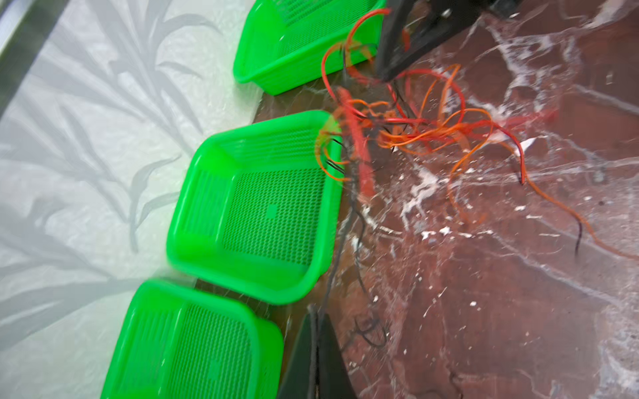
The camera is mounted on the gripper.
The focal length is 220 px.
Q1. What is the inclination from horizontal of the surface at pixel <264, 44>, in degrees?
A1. 76

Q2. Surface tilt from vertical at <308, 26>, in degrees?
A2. 86

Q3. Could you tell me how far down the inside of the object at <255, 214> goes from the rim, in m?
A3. 0.09

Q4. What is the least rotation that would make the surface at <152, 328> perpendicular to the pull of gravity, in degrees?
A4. 79

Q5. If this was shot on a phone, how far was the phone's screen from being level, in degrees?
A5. 36

